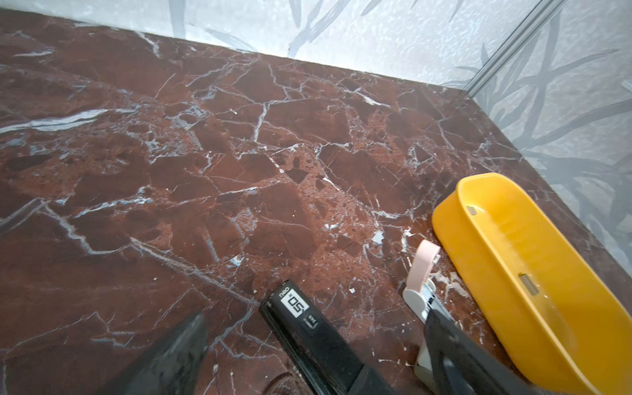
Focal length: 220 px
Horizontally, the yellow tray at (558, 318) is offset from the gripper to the right.
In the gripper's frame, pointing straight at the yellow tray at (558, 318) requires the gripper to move down.
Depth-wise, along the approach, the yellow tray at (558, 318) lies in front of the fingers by 140 mm.
